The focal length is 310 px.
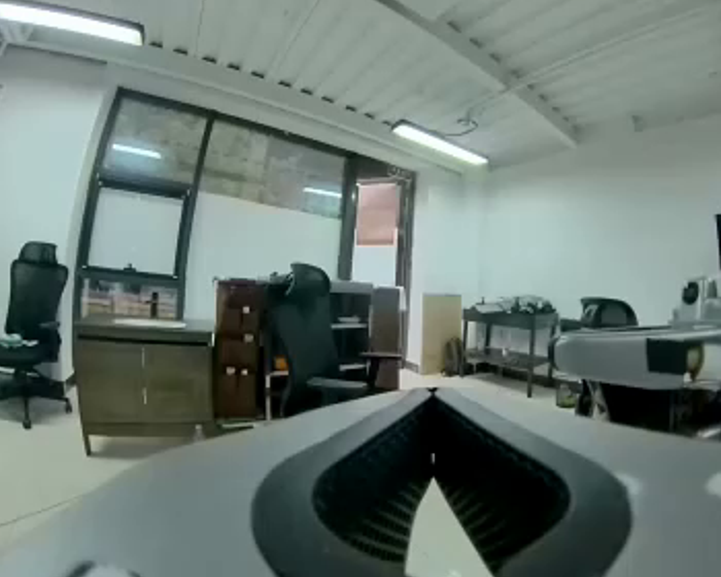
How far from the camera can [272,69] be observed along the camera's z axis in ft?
8.15

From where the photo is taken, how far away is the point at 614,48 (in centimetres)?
136.1

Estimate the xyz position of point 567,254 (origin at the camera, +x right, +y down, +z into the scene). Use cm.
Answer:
(211.3, -30.9, 273.1)

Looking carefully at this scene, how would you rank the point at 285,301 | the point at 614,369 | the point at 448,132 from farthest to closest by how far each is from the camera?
the point at 448,132 → the point at 285,301 → the point at 614,369

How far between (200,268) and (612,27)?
154.34 inches

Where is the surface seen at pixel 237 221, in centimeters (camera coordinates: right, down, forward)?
(-123.3, -63.6, 306.9)

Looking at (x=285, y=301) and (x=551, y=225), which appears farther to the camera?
(x=551, y=225)

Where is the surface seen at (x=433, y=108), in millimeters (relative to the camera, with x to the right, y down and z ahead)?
(688, -1848, 2794)

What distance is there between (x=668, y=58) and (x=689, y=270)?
5.842 feet

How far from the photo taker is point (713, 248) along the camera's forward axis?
1.50 metres

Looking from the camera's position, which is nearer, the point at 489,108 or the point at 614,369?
the point at 614,369

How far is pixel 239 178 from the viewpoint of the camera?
3.05 meters

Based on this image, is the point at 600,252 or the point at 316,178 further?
the point at 316,178

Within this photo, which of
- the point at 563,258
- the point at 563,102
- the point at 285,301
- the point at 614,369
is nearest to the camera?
the point at 614,369

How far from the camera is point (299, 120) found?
298.3cm

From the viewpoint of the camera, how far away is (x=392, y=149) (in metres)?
3.48

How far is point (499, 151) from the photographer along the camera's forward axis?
11.141 feet

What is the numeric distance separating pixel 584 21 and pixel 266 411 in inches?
131.45

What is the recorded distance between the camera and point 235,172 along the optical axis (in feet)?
9.92

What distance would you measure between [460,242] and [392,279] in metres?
1.02

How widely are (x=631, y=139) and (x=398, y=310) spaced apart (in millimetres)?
2849

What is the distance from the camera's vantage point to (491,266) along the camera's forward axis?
3.62 metres

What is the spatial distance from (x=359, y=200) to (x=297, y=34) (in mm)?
2118
